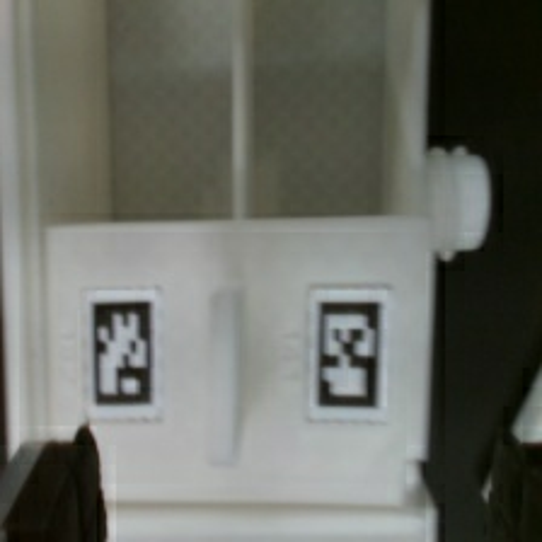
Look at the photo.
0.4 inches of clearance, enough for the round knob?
no

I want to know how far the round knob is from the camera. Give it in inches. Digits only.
5.3

